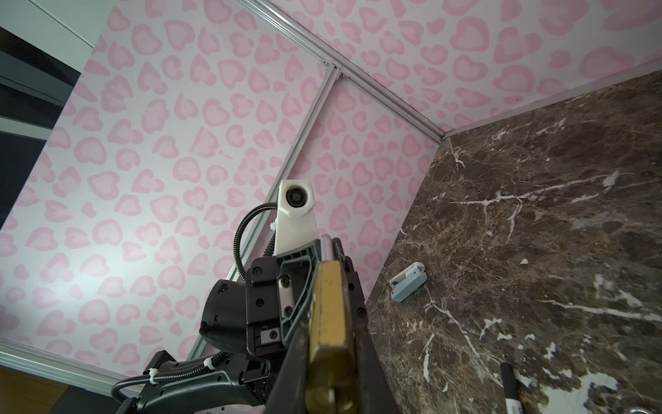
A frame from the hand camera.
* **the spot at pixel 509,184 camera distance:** 442 mm
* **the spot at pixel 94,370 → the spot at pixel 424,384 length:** 928 mm
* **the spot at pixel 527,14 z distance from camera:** 369 mm
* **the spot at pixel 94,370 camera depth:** 620 mm
